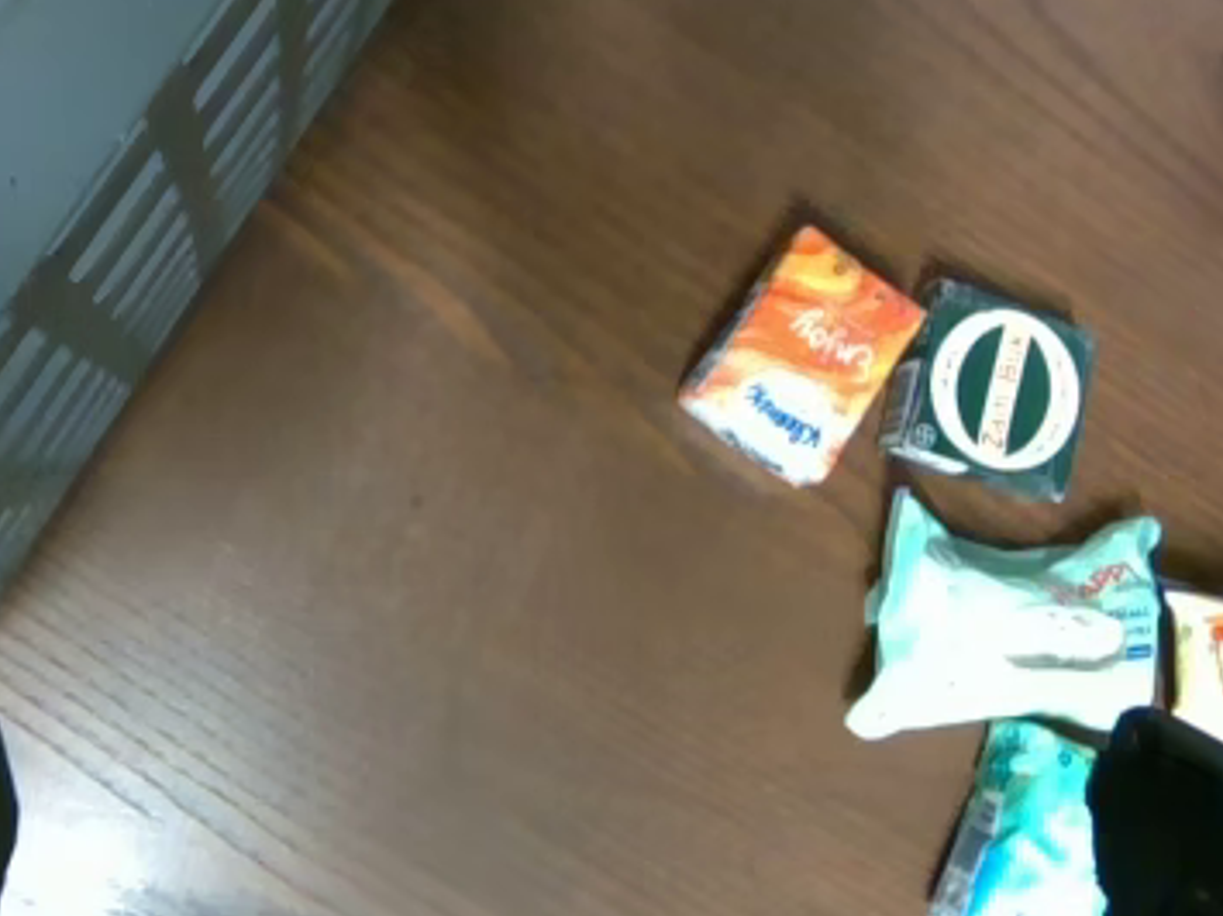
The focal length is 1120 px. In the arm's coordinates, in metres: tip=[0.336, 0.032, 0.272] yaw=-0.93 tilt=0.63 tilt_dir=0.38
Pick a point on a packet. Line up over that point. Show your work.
Packet: at (1021, 631)
Spot straight below the gripper: (376, 609)
Offset right in the image ~ 0.209 m
Offset up in the image ~ -0.005 m
Image right, in the arm's axes = (cos(yaw), sin(yaw)) = (cos(-0.93), sin(-0.93)) = (0.598, -0.802)
Image up, in the arm's axes = (-sin(yaw), cos(yaw)) = (0.802, 0.598)
Move = offset right * image right + offset up * image up = 0.209 * (0.598, -0.802) + (-0.005) * (0.802, 0.598) = (0.121, -0.171) m
Target = tip + move = (0.336, 0.032) + (0.121, -0.171) = (0.457, -0.139) m
Length of the move = sqrt(0.121**2 + (-0.171)**2) = 0.209 m
Lined up already (within 0.02 m)? 0.209 >= 0.02, so no
